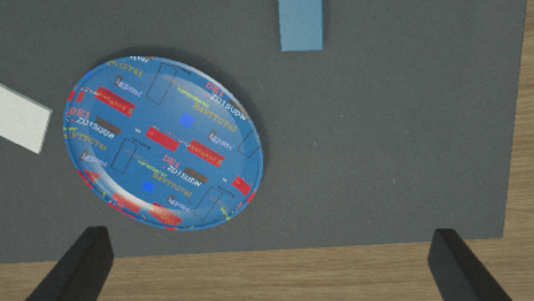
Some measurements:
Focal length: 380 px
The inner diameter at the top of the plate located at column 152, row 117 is 240 millimetres.
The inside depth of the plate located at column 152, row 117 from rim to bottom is 13 millimetres.
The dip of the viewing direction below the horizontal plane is 56°.
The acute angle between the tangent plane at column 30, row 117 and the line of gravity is 90°.
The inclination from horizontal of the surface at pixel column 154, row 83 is 0°.
